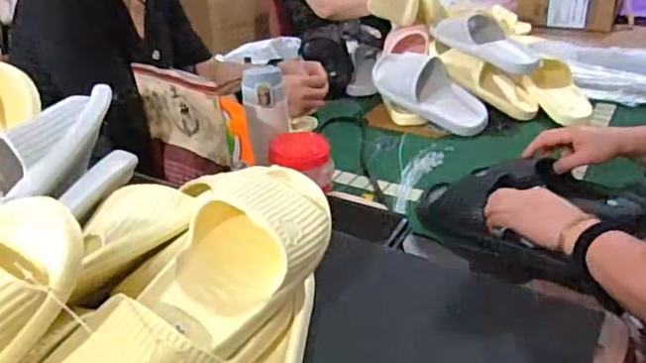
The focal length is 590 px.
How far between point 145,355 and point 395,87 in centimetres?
94.3

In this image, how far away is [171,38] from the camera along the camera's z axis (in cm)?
135.2

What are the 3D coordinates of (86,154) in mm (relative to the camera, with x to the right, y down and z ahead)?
(-225, -26, 560)

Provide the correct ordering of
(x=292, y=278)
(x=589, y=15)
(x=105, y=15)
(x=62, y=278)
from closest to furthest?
(x=62, y=278) < (x=292, y=278) < (x=105, y=15) < (x=589, y=15)

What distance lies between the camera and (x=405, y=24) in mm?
1346

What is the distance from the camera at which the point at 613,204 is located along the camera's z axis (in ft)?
2.923

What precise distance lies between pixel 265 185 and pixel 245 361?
0.503 feet

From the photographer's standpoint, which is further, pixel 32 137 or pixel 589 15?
pixel 589 15

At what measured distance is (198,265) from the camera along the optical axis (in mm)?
482

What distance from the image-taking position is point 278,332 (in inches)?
19.43

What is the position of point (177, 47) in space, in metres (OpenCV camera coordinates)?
(-0.337, -0.312, 1.366)

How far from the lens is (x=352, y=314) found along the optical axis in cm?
55.3

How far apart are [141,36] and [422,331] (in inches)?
37.94

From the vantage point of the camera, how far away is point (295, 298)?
515 mm

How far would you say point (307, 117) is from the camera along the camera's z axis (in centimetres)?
127.1

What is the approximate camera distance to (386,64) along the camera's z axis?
1.277 meters

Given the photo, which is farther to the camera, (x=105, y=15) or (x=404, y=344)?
(x=105, y=15)

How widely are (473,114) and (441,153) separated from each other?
15.1 centimetres

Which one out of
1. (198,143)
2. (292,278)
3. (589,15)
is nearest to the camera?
(292,278)

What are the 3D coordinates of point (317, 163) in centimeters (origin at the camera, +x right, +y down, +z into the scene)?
(-0.8, -2.6, 82.9)

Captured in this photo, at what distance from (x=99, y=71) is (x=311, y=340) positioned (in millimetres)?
916

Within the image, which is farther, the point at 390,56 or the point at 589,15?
the point at 589,15

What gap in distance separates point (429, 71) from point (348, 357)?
854mm
